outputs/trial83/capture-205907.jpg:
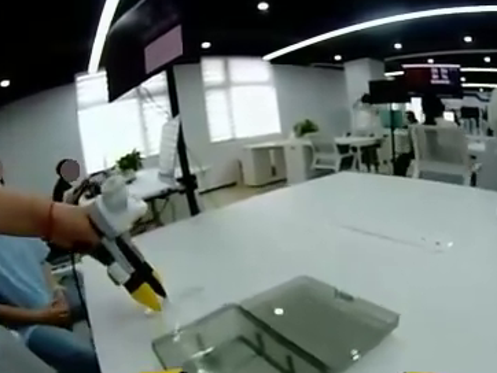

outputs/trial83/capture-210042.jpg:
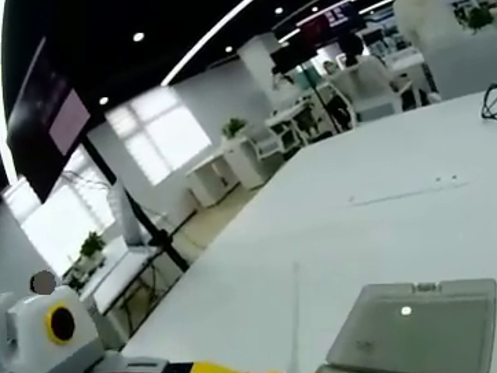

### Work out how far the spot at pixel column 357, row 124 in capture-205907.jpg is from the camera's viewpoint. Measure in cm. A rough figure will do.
451 centimetres

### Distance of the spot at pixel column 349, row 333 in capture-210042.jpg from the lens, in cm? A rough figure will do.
26 centimetres

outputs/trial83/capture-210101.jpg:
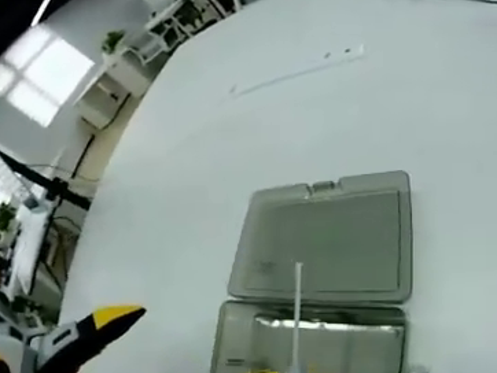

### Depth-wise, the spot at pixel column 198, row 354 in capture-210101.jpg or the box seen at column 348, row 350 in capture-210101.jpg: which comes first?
The box seen at column 348, row 350 in capture-210101.jpg

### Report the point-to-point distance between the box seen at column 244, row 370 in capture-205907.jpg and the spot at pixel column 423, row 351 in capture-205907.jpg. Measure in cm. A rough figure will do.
20 centimetres

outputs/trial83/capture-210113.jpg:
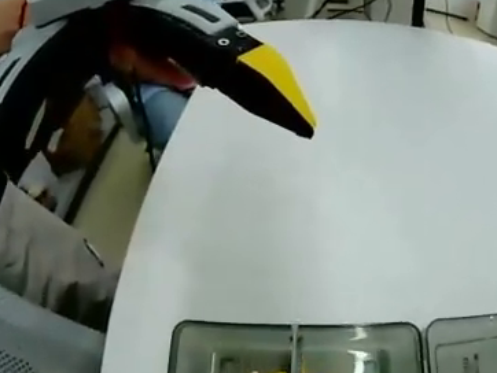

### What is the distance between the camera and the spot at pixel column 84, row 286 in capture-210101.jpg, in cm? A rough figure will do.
55 centimetres

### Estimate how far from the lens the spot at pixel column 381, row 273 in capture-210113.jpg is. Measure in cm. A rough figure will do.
16 centimetres

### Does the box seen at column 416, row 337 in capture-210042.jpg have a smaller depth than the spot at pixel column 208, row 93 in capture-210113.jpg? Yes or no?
Yes

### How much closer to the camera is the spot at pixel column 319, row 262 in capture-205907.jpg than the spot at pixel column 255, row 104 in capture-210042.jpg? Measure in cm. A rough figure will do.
631 centimetres

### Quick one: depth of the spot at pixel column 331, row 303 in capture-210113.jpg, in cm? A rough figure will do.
16 centimetres

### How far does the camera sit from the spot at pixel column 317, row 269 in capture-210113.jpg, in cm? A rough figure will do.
18 centimetres

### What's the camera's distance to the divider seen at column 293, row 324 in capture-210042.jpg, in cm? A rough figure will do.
37 centimetres

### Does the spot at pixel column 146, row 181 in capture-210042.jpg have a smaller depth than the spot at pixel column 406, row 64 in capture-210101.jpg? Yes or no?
No

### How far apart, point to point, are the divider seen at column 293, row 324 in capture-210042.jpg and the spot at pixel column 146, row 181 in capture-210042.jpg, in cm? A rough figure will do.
507 centimetres

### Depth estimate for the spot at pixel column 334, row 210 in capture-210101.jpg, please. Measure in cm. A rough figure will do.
25 centimetres

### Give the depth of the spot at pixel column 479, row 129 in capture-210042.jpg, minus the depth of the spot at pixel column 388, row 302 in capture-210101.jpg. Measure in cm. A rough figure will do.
36 centimetres

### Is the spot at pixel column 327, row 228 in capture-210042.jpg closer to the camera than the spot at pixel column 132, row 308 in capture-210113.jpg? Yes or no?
No

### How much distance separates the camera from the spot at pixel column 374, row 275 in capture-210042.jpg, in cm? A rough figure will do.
36 centimetres

